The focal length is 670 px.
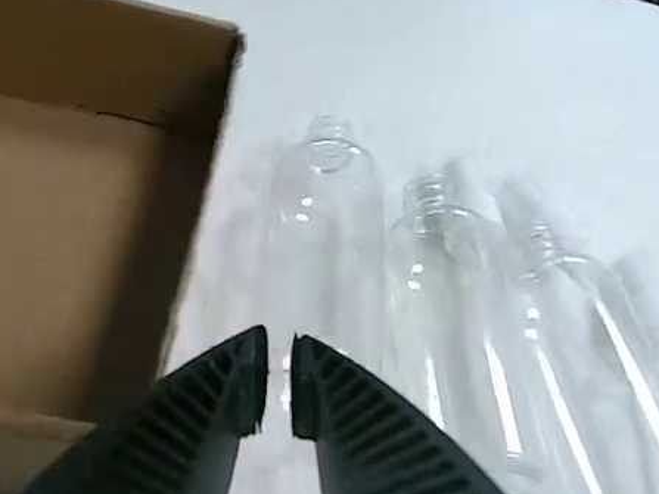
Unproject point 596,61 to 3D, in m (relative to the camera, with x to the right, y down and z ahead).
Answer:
(0.139, -0.097, 0.360)

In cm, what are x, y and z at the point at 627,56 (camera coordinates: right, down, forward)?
(15.8, -10.1, 36.8)

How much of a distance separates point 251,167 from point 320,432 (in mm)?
171

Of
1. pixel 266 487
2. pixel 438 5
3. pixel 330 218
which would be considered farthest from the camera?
pixel 438 5

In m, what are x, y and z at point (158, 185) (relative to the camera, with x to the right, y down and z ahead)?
(-0.063, -0.023, 0.245)

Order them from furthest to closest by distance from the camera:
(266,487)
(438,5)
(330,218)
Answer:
1. (438,5)
2. (330,218)
3. (266,487)

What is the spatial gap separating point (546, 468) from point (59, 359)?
0.156 meters

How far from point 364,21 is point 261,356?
25.0 cm

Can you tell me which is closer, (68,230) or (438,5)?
(68,230)

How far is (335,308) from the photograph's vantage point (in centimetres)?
23.6

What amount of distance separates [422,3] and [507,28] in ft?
0.154

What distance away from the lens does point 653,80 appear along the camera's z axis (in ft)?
1.182

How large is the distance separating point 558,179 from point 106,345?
20.3 cm

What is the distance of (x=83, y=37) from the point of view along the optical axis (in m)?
0.231

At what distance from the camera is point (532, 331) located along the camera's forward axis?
0.249m

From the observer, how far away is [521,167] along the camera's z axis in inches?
11.81

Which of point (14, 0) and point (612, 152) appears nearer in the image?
point (14, 0)

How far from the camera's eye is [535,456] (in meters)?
0.221

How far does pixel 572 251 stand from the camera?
0.272 m

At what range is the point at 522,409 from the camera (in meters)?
0.229

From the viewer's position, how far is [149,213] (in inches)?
9.32

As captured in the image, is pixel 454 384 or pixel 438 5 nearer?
pixel 454 384

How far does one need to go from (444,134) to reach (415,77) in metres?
0.039
